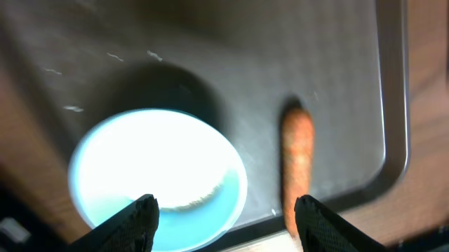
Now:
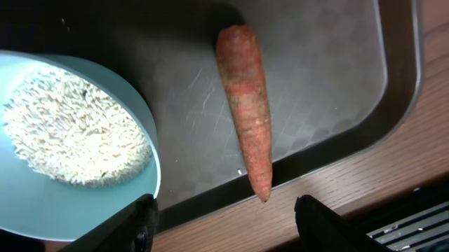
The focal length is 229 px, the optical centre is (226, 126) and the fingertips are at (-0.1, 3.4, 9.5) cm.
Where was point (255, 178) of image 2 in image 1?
[291, 216]
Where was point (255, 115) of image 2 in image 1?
[303, 170]
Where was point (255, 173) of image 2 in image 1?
[292, 212]
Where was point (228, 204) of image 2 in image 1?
[256, 238]
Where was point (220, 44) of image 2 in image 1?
[290, 119]
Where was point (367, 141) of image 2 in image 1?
[371, 197]
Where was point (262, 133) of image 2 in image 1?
[304, 182]
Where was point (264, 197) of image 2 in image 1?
[293, 232]
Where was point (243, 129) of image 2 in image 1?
[293, 178]
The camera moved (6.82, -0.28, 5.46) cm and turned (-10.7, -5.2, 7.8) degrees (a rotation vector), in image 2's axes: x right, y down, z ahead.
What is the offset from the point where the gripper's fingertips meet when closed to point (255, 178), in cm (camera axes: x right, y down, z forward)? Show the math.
Match in image 1: (291, 216)
Lens distortion: small
With the camera's turn undone = (291, 216) rotated by (10.7, 5.2, -7.8) degrees = (319, 161)
Shift in x = 319 - 255 = 64 px
Pixels from centre = 319 - 226 = 93 px
Depth = (focal length * move right - pixels from centre * move ahead) / shift = (229 * 6.82 - 93 * 5.46) / 64 = (1561.78 - 507.78) / 64 = 1054 / 64 = 16.5 cm
Right of the camera = (x - centre x) * depth / focal length = (255 - 226) * 16.5 / 229 = 2.1 cm
Down from the camera = (y - centre y) * depth / focal length = (178 - 126) * 16.5 / 229 = 3.7 cm
From the fingertips = (right, down, depth) - fingertips = (2.1, 3.7, 16.5) - (-0.1, 3.4, 9.5) = (2.2, 0.3, 7.0) cm
Between the fingers? no
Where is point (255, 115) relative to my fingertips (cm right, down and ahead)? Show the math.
Match in image 1: (303, 170)
Lens distortion: small
With the camera's turn undone = (303, 170) rotated by (10.7, 5.2, -7.8) degrees = (328, 115)
Shift in x = 328 - 255 = 73 px
Pixels from centre = 328 - 226 = 102 px
Depth = (focal length * move right - pixels from centre * move ahead) / shift = (229 * 6.82 - 102 * 5.46) / 73 = (1561.78 - 556.92) / 73 = 1004.86 / 73 = 13.8 cm
Right of the camera = (x - centre x) * depth / focal length = (255 - 226) * 13.8 / 229 = 1.7 cm
Down from the camera = (y - centre y) * depth / focal length = (115 - 126) * 13.8 / 229 = -0.7 cm
From the fingertips = (right, down, depth) - fingertips = (1.7, -0.7, 13.8) - (-0.1, 3.4, 9.5) = (1.8, -4.1, 4.3) cm
Between the fingers? no
